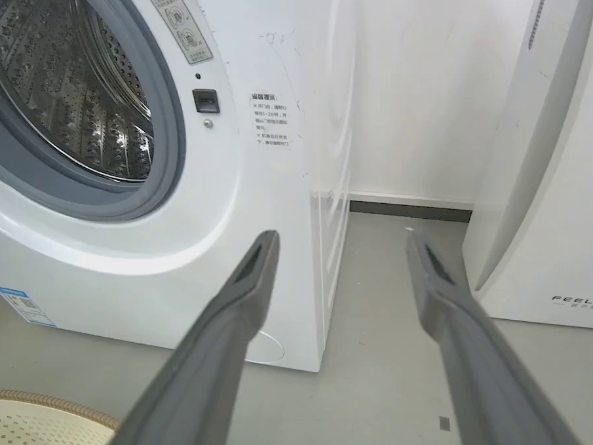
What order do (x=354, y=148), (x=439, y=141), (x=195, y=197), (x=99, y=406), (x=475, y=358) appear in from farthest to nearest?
1. (x=354, y=148)
2. (x=439, y=141)
3. (x=99, y=406)
4. (x=195, y=197)
5. (x=475, y=358)

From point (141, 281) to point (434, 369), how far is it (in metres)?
0.515

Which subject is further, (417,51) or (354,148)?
(354,148)

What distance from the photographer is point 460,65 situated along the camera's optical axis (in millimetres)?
652

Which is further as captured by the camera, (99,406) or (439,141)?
(439,141)

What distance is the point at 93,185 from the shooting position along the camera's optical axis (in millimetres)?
531

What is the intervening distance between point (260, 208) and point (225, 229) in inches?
2.37

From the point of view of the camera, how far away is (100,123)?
0.731m

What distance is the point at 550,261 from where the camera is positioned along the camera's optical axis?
1.584ft

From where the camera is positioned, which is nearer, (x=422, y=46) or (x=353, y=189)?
(x=422, y=46)

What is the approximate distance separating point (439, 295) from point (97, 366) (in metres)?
0.740

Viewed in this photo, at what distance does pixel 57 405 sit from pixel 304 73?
494mm

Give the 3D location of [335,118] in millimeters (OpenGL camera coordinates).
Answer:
(56, 150, -460)

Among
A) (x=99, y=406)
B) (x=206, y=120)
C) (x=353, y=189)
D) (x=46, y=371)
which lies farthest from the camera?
(x=353, y=189)

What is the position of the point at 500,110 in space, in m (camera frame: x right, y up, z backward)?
(0.459, 0.254, -0.674)

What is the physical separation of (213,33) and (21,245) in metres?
0.467

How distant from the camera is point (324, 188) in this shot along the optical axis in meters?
0.415

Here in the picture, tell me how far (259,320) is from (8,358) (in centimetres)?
84.4

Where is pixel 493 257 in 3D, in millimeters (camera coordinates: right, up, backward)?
(368, -66, -565)

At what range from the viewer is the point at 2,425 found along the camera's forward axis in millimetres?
473

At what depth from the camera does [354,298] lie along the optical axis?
28.14 inches

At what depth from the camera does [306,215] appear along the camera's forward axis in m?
0.348

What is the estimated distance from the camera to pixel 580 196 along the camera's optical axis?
400 millimetres
